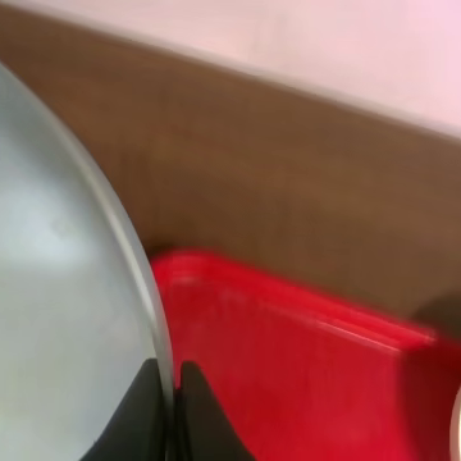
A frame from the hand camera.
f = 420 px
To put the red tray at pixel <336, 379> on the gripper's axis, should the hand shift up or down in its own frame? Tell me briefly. The gripper should go down.
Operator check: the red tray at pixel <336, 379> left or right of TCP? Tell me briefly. Right for the red tray at pixel <336, 379>.
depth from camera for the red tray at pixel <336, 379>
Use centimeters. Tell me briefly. Depth: 28.5cm.
